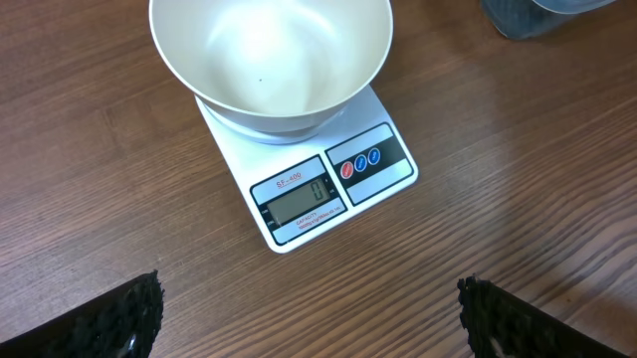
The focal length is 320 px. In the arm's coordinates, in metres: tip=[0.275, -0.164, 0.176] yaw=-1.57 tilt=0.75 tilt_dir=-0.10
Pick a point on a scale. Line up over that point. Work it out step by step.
Scale: pixel (317, 173)
Spot straight below the gripper: (296, 282)
Error right in the image: about 0.014 m
Error up in the image: about 0.091 m
Image right, in the arm's axes = (cos(yaw), sin(yaw)) = (cos(-1.57), sin(-1.57)) = (0.001, -1.000)
Image up, in the arm's axes = (-sin(yaw), cos(yaw)) = (1.000, 0.001)
Move = error right * image right + error up * image up = 0.014 * (0.001, -1.000) + 0.091 * (1.000, 0.001) = (0.091, -0.014) m
Goal = tip + move = (0.275, -0.164) + (0.091, -0.014) = (0.366, -0.178) m
Distance to move = sqrt(0.091^2 + (-0.014)^2) = 0.092 m
Already lined up (within 0.02 m)? 0.092 >= 0.02, so no
